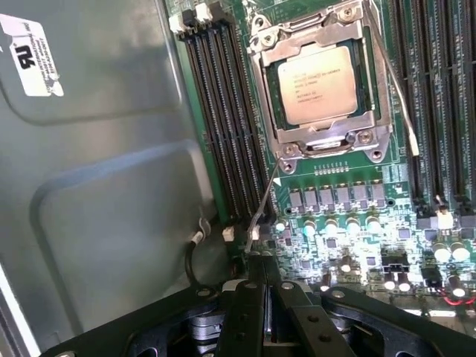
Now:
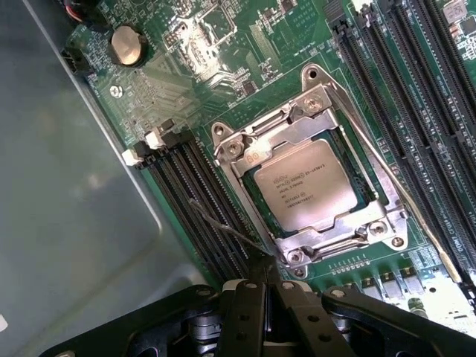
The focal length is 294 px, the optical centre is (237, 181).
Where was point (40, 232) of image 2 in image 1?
[94, 43]
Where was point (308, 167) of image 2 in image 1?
[325, 69]
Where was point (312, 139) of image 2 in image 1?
[336, 44]
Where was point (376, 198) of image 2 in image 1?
[372, 110]
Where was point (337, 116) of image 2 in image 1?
[363, 29]
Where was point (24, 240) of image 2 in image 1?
[82, 41]
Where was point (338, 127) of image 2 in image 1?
[361, 39]
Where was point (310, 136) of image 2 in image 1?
[336, 41]
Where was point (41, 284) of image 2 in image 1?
[88, 82]
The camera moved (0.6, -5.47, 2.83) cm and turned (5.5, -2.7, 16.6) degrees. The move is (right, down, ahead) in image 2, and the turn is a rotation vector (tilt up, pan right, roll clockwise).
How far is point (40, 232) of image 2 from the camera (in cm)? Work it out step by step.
Same point in image 1: (94, 43)
Lens distortion: small
Without the rotation = (94, 43) rotated by (-5.5, 2.7, -16.6) degrees = (87, 120)
Shift in y = 120 - 232 = -112 px
Pixels from centre = 120 - 181 = -61 px
Depth = (focal length * move down - pixels from centre * move ahead) / shift = (294 * (-5.47) - (-61) * 2.83) / (-112) = (-1608.18 - (-172.63)) / (-112) = -1435.55 / (-112) = 12.8 cm
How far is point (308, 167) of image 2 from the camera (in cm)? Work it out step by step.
Same point in image 1: (325, 69)
Lens distortion: small
Without the rotation = (325, 69) rotated by (-5.5, 2.7, -16.6) degrees = (306, 77)
Shift in y = 77 - 167 = -90 px
Pixels from centre = 77 - 181 = -104 px
Depth = (focal length * move down - pixels from centre * move ahead) / shift = (294 * (-5.47) - (-104) * 2.83) / (-90) = (-1608.18 - (-294.32)) / (-90) = -1313.86 / (-90) = 14.6 cm
